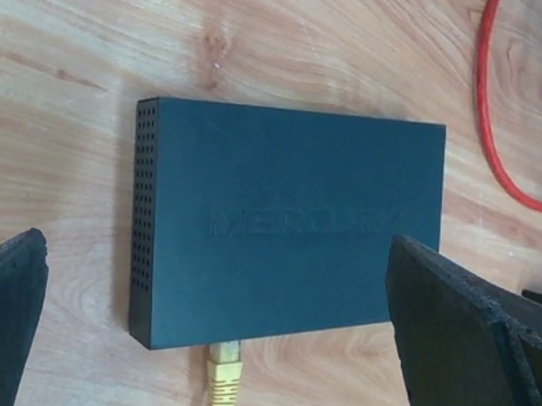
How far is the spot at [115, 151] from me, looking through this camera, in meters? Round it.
0.24m, roughly.
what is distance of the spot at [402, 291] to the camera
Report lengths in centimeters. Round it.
14cm.
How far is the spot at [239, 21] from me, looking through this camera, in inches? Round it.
The depth is 11in.
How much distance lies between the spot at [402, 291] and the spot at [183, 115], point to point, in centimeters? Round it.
The distance is about 12cm.
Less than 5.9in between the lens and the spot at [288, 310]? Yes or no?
no
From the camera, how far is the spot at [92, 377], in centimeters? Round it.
Somewhere near 24cm.
